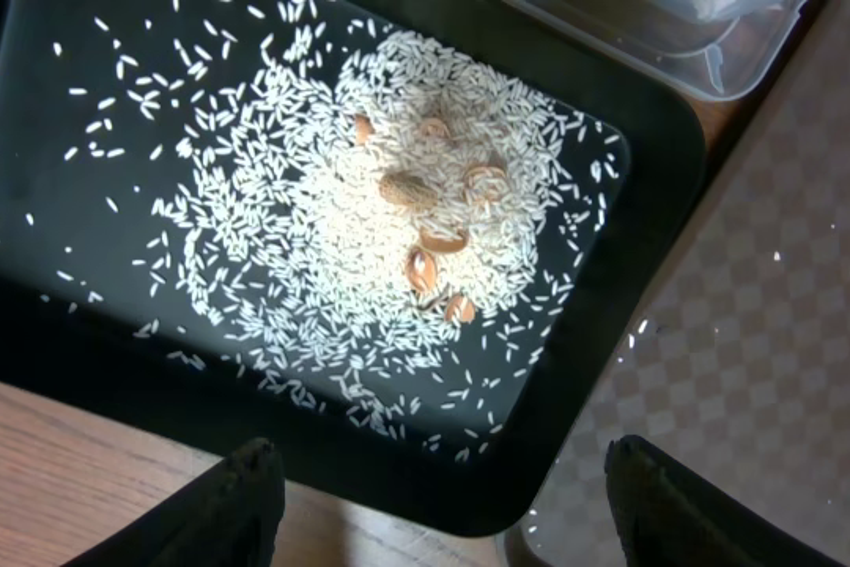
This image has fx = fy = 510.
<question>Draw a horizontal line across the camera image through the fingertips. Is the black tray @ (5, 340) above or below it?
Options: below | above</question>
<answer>above</answer>
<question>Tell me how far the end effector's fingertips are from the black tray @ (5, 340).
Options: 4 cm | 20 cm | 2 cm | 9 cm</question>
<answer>20 cm</answer>
